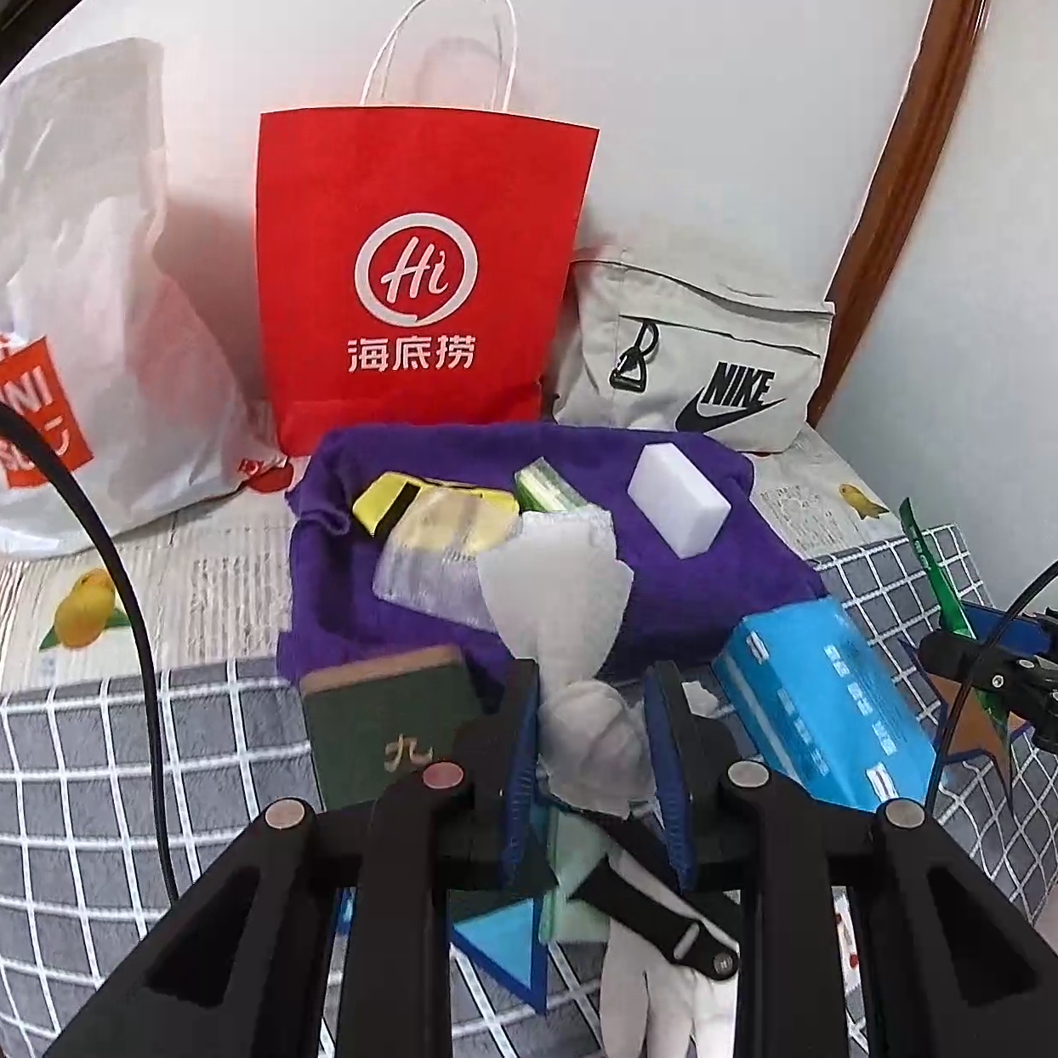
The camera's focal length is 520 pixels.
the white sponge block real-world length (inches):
3.4
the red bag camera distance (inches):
11.3
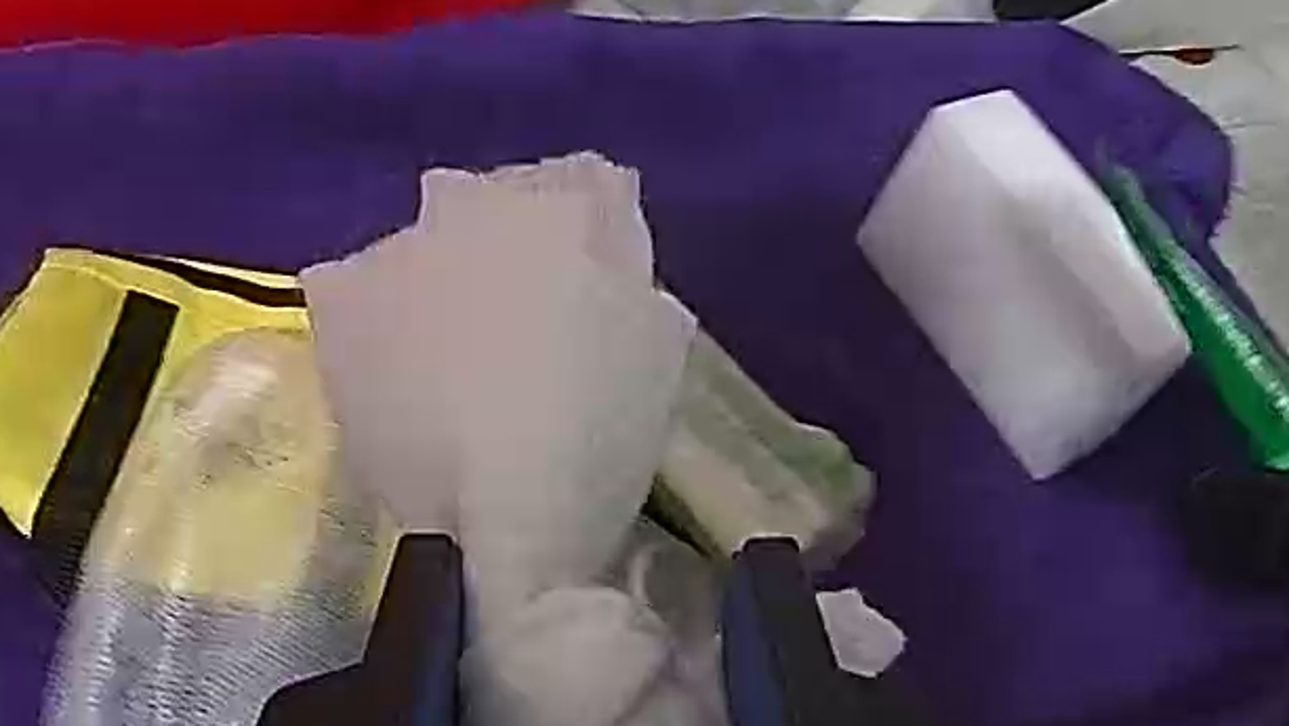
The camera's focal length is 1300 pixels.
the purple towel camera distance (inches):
10.4
